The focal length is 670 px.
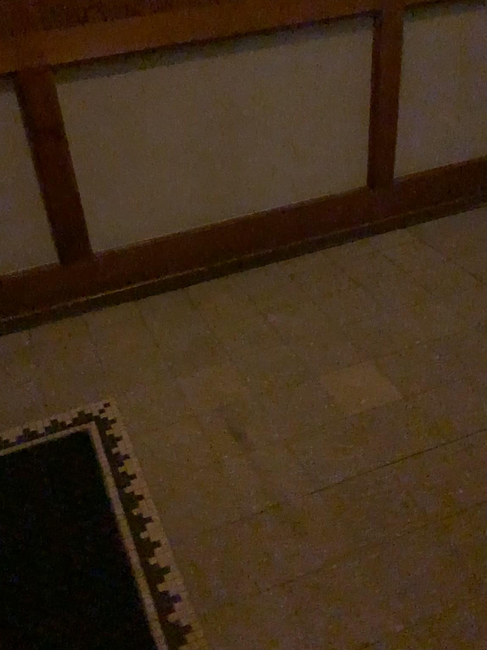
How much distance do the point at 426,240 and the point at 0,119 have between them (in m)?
1.70

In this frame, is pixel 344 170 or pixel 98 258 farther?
pixel 344 170

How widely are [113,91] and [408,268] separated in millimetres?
1270

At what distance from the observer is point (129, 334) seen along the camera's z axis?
7.73ft

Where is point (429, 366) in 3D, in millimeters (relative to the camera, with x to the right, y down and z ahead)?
(582, 128, 2118)

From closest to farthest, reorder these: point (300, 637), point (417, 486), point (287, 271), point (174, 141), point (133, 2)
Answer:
point (300, 637) < point (417, 486) < point (133, 2) < point (174, 141) < point (287, 271)

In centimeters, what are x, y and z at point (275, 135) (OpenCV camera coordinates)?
(12, -70, 248)

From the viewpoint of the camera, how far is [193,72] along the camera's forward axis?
2.24 m

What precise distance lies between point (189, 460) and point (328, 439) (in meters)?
0.39

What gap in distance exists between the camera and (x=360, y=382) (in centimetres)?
208

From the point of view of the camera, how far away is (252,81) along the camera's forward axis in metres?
2.34

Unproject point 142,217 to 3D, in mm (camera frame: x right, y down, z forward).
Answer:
(-371, -394, 2455)

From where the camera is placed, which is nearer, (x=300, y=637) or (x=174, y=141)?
(x=300, y=637)

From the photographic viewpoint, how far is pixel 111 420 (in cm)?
201

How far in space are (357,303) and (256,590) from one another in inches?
47.2

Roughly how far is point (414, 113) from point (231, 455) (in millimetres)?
1605

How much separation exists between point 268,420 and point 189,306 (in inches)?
26.6

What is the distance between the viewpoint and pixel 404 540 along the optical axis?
161 centimetres

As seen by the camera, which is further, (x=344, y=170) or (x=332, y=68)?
(x=344, y=170)

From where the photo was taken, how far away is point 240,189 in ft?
8.36

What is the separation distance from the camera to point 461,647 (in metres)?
1.39

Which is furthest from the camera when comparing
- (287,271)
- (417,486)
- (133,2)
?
(287,271)

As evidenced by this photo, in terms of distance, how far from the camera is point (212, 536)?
165cm
